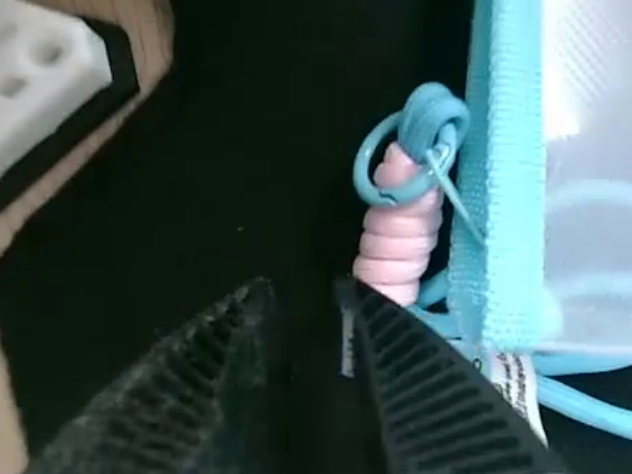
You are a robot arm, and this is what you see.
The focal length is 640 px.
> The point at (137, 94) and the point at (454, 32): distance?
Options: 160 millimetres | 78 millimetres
78 millimetres
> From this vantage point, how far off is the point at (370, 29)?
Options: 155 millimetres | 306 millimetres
155 millimetres
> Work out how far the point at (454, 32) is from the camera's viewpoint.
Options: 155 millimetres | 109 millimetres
155 millimetres
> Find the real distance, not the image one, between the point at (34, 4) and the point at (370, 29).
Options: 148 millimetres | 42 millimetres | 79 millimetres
79 millimetres
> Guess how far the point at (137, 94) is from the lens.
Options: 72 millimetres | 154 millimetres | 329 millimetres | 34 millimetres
154 millimetres
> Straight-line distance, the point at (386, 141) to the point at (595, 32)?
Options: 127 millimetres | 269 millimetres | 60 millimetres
60 millimetres
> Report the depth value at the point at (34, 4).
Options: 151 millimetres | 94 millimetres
151 millimetres
